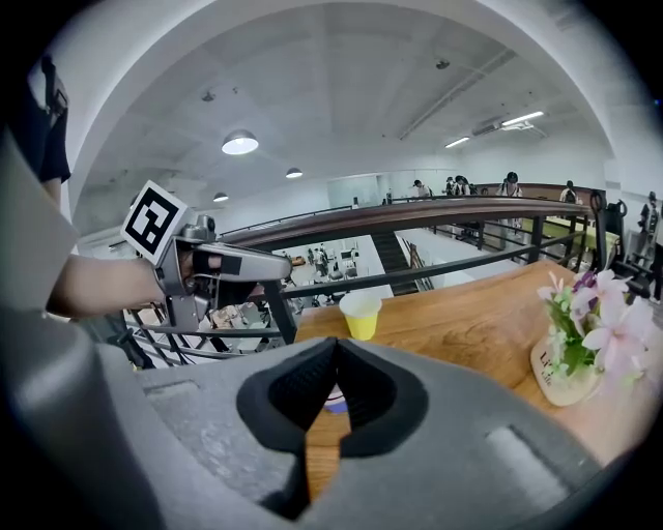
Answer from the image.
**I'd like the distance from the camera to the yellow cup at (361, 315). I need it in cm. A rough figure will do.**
It's 25 cm away.

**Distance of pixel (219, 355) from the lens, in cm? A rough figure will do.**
That's 69 cm.

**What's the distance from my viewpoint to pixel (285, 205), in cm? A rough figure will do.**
Depth: 538 cm.

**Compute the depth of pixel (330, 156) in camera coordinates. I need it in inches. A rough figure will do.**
It's roughly 182 in from the lens.

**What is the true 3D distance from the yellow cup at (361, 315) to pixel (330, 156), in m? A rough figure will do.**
Around 5.63 m.

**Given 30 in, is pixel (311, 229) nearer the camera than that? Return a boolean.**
true

